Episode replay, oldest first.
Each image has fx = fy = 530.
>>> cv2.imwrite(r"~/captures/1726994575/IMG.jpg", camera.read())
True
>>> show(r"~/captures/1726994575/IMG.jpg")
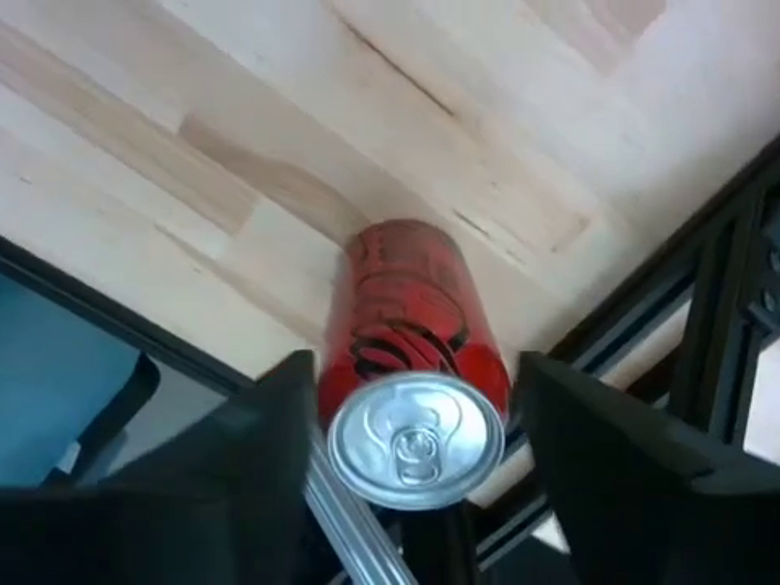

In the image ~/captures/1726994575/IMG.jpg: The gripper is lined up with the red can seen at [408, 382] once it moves 0 cm to the left and 2 cm down.
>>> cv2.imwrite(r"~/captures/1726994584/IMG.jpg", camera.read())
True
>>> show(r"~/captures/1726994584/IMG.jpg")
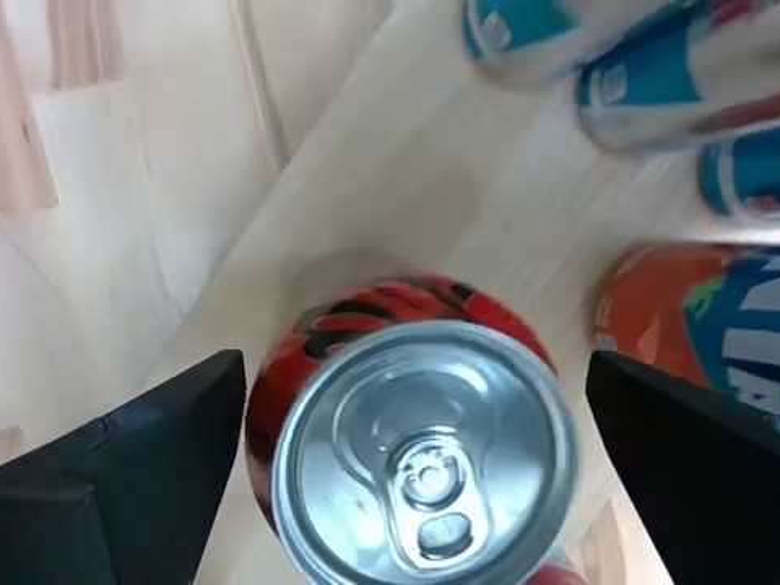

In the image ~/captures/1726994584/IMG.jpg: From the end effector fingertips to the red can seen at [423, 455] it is 2 cm.
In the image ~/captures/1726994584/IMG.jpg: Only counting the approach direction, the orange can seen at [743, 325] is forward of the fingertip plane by 3 cm.
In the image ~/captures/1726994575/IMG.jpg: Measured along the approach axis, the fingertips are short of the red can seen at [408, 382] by 4 cm.
